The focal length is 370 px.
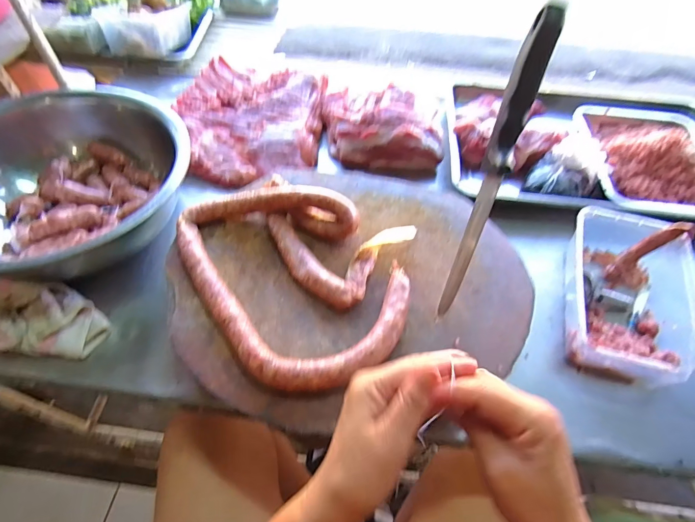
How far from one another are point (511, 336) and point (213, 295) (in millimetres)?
359

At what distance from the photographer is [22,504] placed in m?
0.920

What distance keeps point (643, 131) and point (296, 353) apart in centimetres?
87.4

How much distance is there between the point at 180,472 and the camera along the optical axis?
18.49 inches

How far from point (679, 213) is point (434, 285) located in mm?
535

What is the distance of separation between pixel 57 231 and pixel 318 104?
53.9 centimetres

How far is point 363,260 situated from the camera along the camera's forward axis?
485mm

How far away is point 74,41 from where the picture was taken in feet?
2.724

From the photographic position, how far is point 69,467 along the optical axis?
0.991 m

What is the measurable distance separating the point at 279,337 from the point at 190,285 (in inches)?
5.25

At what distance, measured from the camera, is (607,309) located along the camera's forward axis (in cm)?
55.9

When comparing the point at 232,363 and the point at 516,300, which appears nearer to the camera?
the point at 232,363

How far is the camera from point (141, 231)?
1.890ft

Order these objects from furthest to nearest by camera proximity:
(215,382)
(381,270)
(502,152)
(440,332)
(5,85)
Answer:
(5,85)
(381,270)
(440,332)
(215,382)
(502,152)

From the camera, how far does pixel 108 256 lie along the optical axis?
21.59 inches

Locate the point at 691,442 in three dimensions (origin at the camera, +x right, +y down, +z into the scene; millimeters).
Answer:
(475, 250, 512)

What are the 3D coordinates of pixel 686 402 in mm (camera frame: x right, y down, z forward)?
(480, 200, 526)

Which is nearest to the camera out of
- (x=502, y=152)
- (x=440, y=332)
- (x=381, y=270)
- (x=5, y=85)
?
(x=502, y=152)

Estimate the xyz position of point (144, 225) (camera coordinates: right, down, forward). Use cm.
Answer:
(-31.6, -5.5, 57.7)

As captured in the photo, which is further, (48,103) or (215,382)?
(48,103)

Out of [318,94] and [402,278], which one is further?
[318,94]

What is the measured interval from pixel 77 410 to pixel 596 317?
1.392 m

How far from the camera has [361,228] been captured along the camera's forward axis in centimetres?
53.8
